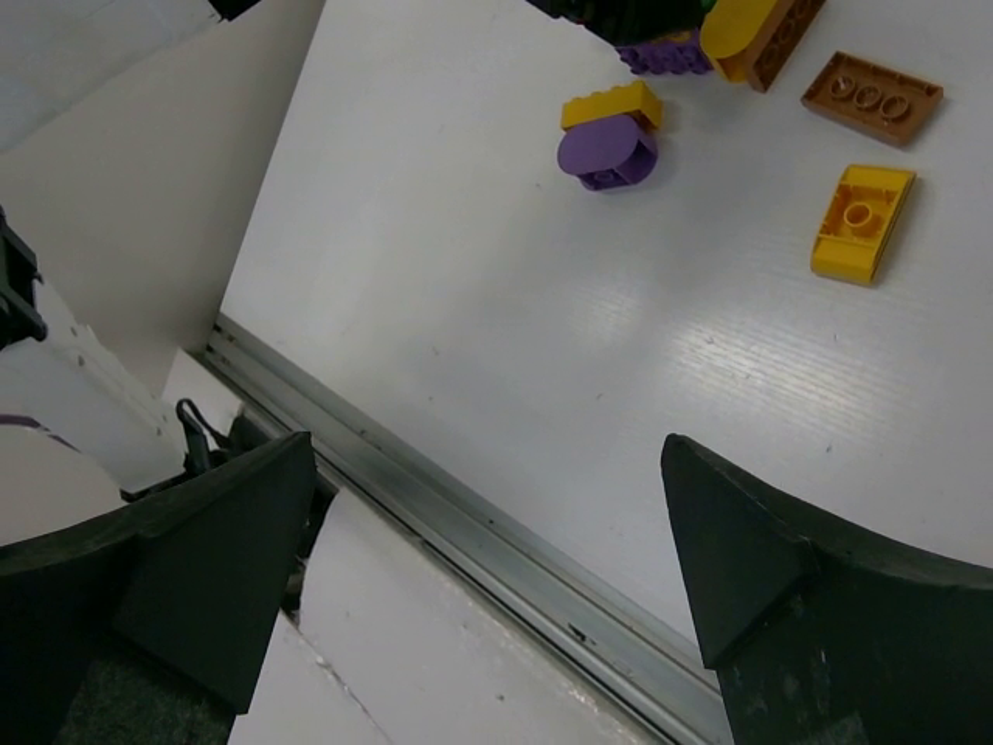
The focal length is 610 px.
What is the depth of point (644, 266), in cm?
41.2
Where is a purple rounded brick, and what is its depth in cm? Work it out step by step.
Location: (608, 154)
Endpoints: (558, 163), (655, 143)
Size in the image = √((655 − 558)² + (163 − 143)²) = 99 px
Actual size ≈ 6.7 cm
Distance from the camera = focal length × actual size / size in the image = 610 × 6.7 / 99 = 41.3 cm
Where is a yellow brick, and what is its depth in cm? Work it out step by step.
Location: (632, 100)
Endpoints: (563, 105), (661, 105)
Size in the image = 661 − 563 = 98 px
Actual size ≈ 6.9 cm
Distance from the camera = focal length × actual size / size in the image = 610 × 6.9 / 98 = 42.9 cm
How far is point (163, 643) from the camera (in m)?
0.086
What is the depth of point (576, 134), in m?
0.426
